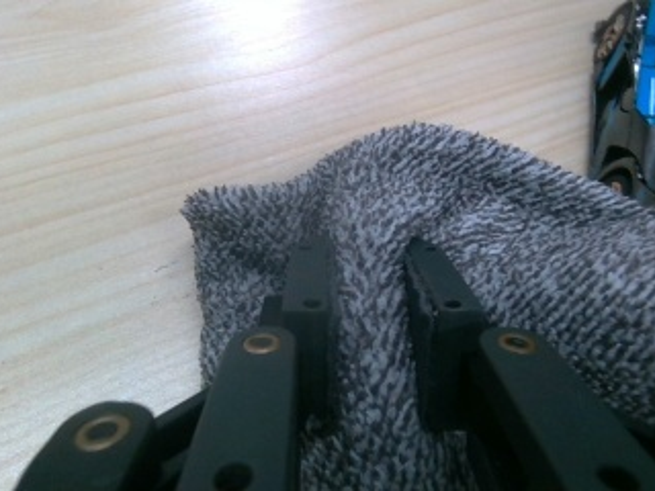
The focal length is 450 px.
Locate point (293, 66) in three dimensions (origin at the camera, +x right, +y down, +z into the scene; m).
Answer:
(-0.013, -0.068, 0.167)

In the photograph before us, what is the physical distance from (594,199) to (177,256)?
0.106 metres

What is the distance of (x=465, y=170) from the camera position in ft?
0.322

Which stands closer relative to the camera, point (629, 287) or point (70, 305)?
point (629, 287)

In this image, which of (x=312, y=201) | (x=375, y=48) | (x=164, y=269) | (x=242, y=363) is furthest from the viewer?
(x=375, y=48)

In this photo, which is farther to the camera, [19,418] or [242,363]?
[19,418]

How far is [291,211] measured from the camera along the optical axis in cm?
10.3

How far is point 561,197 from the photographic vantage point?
0.316 ft

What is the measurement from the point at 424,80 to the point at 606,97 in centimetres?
6.8

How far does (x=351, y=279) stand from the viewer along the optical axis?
86 millimetres

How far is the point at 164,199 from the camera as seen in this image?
135 millimetres

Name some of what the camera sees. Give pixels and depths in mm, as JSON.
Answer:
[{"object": "cloth", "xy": [520, 254], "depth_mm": 92}]

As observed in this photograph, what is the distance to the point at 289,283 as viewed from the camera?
80mm

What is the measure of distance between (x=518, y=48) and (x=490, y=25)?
1.6cm

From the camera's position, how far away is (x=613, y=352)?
0.255 ft

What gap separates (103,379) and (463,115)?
0.146 meters

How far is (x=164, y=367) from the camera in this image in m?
0.113

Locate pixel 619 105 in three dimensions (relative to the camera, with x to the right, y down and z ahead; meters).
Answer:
(0.103, -0.049, 0.157)
